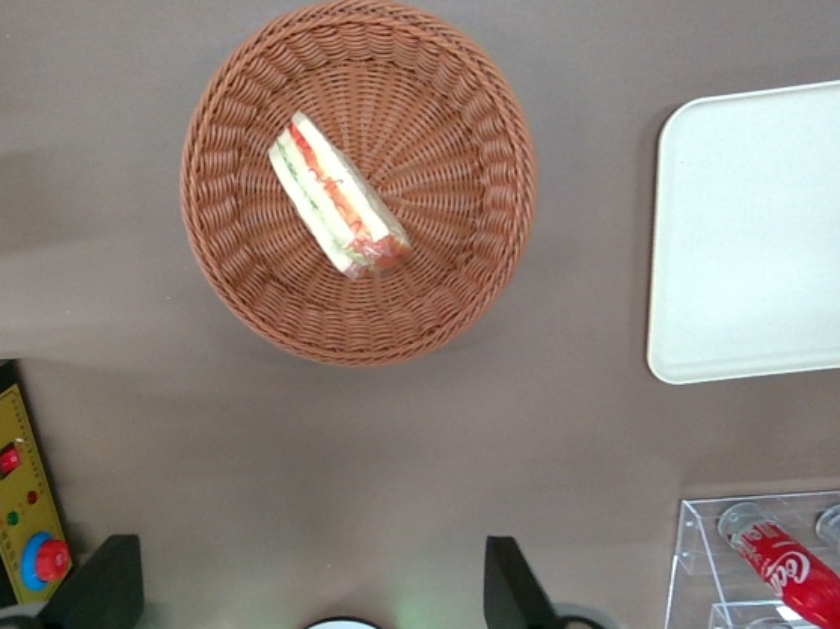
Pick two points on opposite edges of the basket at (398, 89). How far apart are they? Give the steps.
True size ~ 28.8 cm
Edges: (181, 183), (534, 183)
Size in the image = 534 - 181 = 353 px
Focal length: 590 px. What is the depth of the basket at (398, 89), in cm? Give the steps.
Distance = focal length * true size / size in the image = 590 * 28.8 / 353 = 48.1 cm
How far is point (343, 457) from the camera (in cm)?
63.2
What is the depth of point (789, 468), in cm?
62.8
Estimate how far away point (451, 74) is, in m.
0.465
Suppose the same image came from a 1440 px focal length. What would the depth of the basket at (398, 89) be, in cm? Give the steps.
Distance = focal length * true size / size in the image = 1440 * 28.8 / 353 = 117.5 cm
